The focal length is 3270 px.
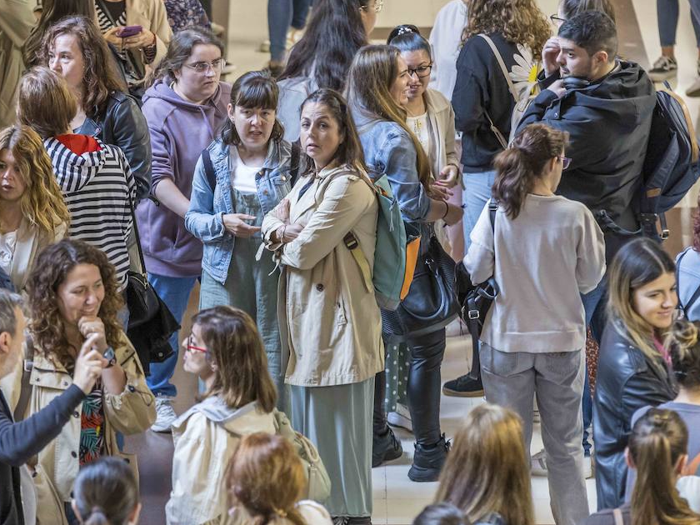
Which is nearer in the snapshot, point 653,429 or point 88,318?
point 653,429

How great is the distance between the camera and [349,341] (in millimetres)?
11342

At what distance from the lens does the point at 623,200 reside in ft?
41.4

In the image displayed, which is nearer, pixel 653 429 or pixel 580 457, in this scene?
pixel 653 429

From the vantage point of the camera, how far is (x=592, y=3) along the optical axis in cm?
1287

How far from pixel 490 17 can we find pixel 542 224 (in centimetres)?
269

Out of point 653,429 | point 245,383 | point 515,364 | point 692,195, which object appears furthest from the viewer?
point 692,195

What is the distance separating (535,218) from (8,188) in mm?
1782

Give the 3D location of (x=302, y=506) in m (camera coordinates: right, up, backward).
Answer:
(-0.12, -0.62, -8.30)

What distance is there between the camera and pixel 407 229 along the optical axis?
40.3 ft

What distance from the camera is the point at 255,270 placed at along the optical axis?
12.1 metres

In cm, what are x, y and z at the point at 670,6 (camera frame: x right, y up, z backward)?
(211, 169, -2158)

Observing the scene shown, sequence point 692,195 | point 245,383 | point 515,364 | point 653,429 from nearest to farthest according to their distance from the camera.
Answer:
point 653,429 < point 245,383 < point 515,364 < point 692,195

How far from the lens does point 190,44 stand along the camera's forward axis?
13004 mm

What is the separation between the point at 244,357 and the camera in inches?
372

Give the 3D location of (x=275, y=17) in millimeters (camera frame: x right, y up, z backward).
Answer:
(-481, 1580, -21106)

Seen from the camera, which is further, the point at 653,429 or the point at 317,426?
the point at 317,426

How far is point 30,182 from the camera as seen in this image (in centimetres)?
1092

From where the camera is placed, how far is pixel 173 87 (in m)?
13.3

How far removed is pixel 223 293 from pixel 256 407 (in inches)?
105

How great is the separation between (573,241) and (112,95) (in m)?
2.42

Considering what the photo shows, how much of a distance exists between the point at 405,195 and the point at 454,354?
3279 mm

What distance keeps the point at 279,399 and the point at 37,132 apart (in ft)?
4.82
